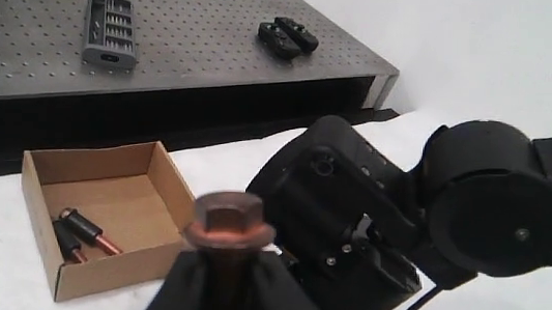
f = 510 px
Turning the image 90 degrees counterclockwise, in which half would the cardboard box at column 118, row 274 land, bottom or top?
bottom
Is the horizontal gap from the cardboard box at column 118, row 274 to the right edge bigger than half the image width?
yes
